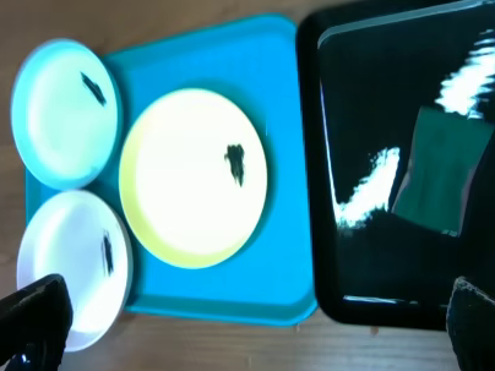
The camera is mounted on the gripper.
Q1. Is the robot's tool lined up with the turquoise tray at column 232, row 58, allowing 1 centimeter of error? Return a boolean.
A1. False

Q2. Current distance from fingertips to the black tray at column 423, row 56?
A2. Approximately 31.3 centimeters.

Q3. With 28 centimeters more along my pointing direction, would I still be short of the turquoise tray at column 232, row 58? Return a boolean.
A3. True

